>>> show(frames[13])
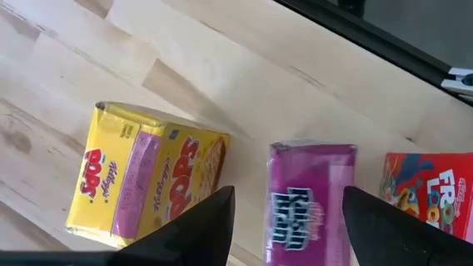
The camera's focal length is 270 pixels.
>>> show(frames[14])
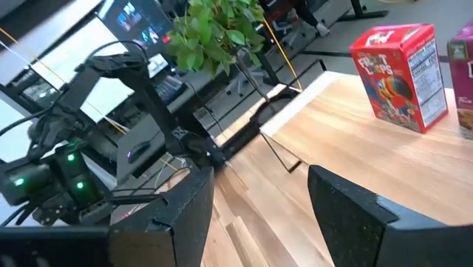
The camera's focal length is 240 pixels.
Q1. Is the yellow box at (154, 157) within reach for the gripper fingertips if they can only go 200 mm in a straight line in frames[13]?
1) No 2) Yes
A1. 2)

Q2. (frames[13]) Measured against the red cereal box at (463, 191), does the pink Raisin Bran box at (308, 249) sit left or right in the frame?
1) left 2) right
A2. 1)

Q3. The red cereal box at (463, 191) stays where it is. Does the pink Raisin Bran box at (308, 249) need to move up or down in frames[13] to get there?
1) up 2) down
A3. 1)

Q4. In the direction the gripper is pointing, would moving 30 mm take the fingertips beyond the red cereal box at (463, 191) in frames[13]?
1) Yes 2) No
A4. 1)

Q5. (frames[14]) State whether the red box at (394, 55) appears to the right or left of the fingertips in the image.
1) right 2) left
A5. 1)

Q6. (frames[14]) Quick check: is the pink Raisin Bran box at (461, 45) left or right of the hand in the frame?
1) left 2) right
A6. 2)

